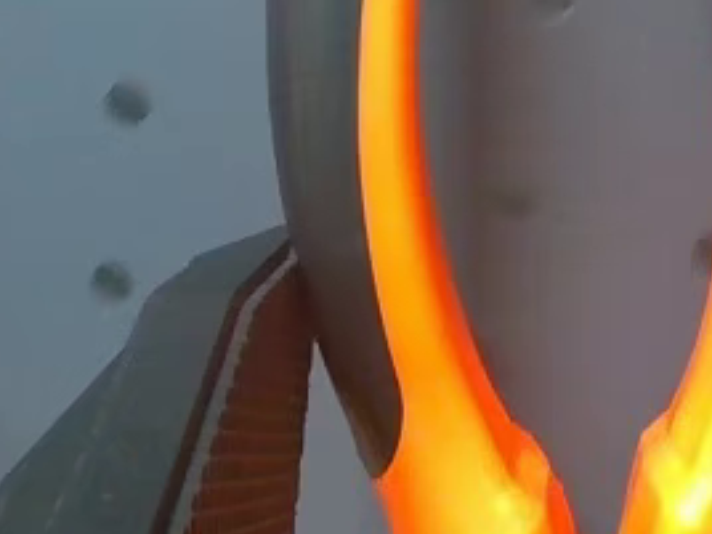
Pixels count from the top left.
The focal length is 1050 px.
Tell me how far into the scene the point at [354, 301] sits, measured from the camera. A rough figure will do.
9 centimetres

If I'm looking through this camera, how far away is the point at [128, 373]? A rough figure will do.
8 centimetres

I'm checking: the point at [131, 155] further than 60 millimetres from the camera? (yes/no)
yes

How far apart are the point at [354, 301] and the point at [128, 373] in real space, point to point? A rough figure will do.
2 centimetres

